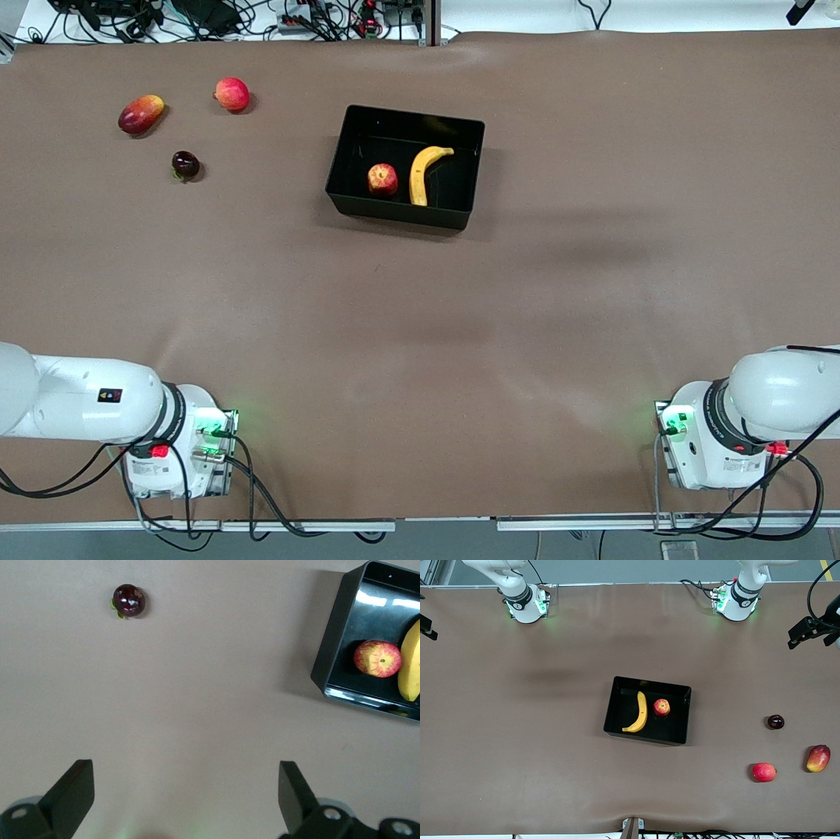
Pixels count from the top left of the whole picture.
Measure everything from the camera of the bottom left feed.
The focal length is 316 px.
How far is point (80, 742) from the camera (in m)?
0.673
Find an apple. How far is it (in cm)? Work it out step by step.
Position in the image: (377, 659)
Endpoints: (377, 640), (377, 676)
Size in the image = 676 - 640 = 36 px
Actual size ≈ 6.7 cm
Distance from the camera = focal length · actual size / size in the image = 316 · 6.7 / 36 = 58.8 cm
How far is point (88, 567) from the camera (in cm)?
61.2
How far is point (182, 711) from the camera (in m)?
0.657
